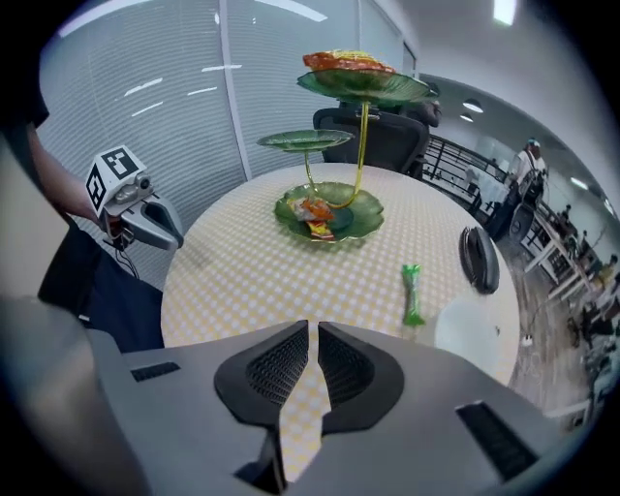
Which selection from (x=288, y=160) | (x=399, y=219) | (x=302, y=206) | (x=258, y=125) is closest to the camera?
(x=302, y=206)

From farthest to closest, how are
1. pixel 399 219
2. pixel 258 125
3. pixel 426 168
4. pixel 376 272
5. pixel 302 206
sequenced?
1. pixel 426 168
2. pixel 258 125
3. pixel 399 219
4. pixel 302 206
5. pixel 376 272

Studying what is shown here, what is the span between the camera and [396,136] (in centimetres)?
48.9

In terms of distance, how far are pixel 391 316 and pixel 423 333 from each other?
56 mm

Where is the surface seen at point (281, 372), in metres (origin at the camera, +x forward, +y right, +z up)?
(0.067, -0.017, -0.070)

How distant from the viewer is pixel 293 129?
0.756 m

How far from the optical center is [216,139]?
1.696 feet

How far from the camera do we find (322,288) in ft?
0.773

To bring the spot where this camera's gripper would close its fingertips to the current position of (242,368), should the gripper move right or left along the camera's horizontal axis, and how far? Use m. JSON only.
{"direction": "left", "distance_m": 0.020}

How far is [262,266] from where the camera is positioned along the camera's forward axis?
0.874ft

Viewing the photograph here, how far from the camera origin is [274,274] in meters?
0.255

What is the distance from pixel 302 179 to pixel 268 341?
22.38 inches

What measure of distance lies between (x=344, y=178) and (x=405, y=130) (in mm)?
355

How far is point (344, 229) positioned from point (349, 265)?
0.284 feet

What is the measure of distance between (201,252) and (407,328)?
435 mm

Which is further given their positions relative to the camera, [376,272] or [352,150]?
[352,150]

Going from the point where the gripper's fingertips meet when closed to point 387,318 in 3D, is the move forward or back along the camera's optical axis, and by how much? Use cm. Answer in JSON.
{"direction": "forward", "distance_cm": 9.0}

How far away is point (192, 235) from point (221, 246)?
12.9 centimetres

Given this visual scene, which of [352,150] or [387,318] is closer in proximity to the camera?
[387,318]

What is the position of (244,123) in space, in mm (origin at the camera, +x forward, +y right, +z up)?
(557, -332, 624)

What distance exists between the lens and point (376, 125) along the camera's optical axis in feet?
1.562

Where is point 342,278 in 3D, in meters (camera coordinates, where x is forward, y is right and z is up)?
(0.247, 0.054, -0.052)

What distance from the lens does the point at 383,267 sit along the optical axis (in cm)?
25.9

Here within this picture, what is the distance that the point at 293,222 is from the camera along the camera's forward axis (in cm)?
30.6

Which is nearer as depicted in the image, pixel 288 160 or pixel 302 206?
pixel 302 206

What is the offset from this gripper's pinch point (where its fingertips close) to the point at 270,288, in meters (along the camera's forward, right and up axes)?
(0.130, -0.061, -0.014)

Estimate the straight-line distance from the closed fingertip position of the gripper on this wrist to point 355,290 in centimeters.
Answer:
14.9
